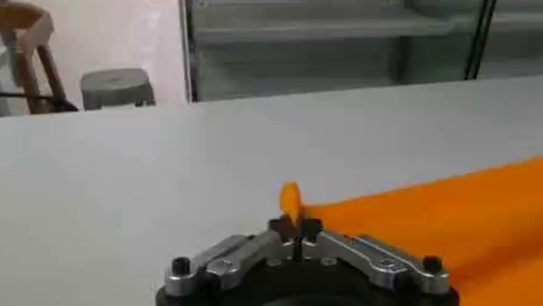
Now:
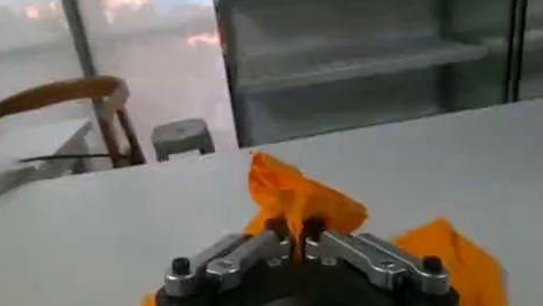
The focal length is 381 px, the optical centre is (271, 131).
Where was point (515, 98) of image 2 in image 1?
[475, 76]
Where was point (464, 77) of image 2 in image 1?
[422, 53]
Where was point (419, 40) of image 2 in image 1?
[385, 9]
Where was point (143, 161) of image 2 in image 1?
[68, 110]
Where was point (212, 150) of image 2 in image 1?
[152, 104]
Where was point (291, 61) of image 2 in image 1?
[253, 12]
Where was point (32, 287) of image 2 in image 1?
out of view
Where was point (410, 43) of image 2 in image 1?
[376, 10]
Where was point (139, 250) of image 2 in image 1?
[121, 234]
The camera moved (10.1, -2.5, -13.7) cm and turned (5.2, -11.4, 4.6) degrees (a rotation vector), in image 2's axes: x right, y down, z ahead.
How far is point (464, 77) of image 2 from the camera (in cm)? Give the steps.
Match in image 1: (422, 53)
Lens distortion: small
With the camera's turn undone = (422, 53) rotated by (-5.2, 11.4, -4.6) degrees = (509, 66)
Disparity in x = 509 - 464 = 45 px
Pixels from centre = 509 - 271 = 238 px
Depth = (focal length * move right - pixels from centre * move ahead) / disparity = (381 * 10.1 - 238 * (-13.7)) / 45 = (3848.1 - (-3260.6)) / 45 = 7108.7 / 45 = 158.0 cm
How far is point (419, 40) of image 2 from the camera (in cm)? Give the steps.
Match in image 1: (385, 9)
Lens distortion: small
With the camera's turn undone = (385, 9) rotated by (-5.2, 11.4, -4.6) degrees = (460, 26)
Disparity in x = 460 - 419 = 41 px
Pixels from centre = 460 - 271 = 189 px
Depth = (focal length * move right - pixels from centre * move ahead) / disparity = (381 * 10.1 - 189 * (-13.7)) / 41 = (3848.1 - (-2589.3)) / 41 = 6437.4 / 41 = 157.0 cm
